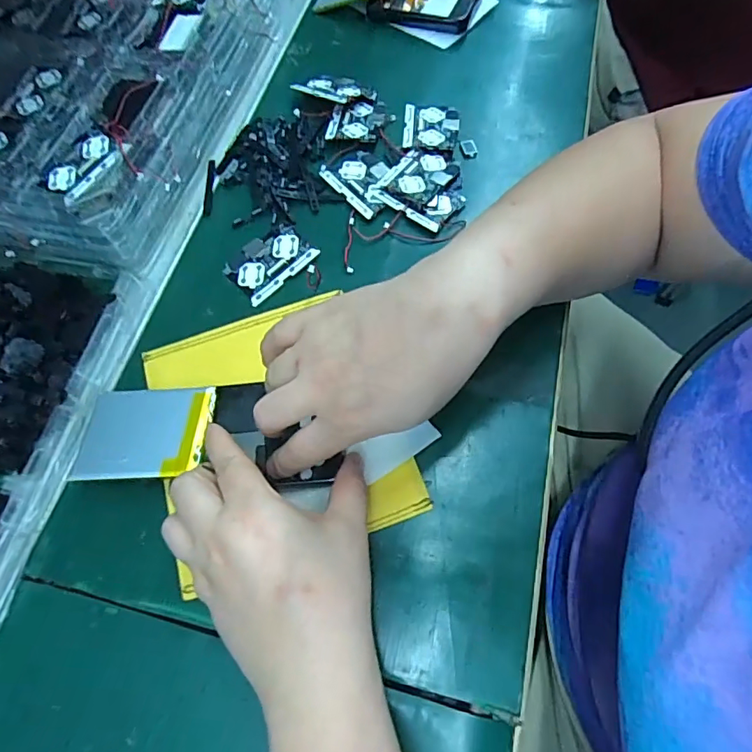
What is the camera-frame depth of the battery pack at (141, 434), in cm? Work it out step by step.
Opposite edges: (68, 480), (213, 389)
True size across the view: about 10.6 cm
Size in the image = sqrt((213 - 68)^2 + (480 - 389)^2) = 171 px
Focal length: about 500 px
Depth = focal length * true size / size in the image = 500 * 10.6 / 171 = 31.0 cm
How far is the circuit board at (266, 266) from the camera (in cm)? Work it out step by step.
Opposite edges: (237, 287), (301, 237)
True size across the view: about 6.2 cm
Size in the image = sqrt((301 - 237)^2 + (287 - 237)^2) = 81 px
Depth = focal length * true size / size in the image = 500 * 6.2 / 81 = 38.3 cm
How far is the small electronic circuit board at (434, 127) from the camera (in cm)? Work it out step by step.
Opposite edges: (403, 127), (460, 127)
True size across the view: about 5.0 cm
Size in the image = 460 - 403 = 57 px
Depth = focal length * true size / size in the image = 500 * 5.0 / 57 = 43.9 cm
